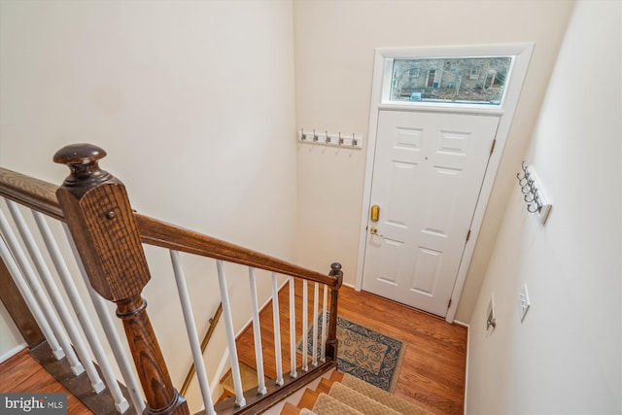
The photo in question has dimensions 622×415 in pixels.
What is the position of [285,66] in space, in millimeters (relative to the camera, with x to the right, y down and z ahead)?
(-231, -1266, 2512)

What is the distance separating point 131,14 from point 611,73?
6.63 feet

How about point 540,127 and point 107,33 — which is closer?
point 107,33

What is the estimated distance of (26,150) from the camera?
111 cm

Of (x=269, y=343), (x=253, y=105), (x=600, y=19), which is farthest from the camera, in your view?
(x=269, y=343)

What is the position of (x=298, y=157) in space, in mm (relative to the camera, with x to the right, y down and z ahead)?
(-129, -525, 2963)

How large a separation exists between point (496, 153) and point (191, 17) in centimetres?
227

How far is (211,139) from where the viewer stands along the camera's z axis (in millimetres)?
1929

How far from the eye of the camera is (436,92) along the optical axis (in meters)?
2.27

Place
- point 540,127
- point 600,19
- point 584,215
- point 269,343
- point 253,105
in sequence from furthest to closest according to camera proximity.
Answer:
point 269,343, point 253,105, point 540,127, point 600,19, point 584,215

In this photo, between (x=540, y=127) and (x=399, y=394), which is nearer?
(x=540, y=127)

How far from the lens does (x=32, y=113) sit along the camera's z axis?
1104 millimetres

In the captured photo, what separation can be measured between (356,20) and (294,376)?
251cm

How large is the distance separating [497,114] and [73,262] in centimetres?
274

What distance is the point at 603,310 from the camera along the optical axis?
0.75 meters

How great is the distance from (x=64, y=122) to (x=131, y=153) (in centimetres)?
30

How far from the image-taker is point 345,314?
303cm

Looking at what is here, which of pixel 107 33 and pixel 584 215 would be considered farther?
pixel 107 33

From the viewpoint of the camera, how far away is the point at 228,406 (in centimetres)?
101

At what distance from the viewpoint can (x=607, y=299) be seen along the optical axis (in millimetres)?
745

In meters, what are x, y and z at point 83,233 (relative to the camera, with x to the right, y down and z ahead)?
(-0.35, 0.04, 0.43)

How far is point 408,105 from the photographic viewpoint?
90.1 inches

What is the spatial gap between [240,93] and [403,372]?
8.79ft
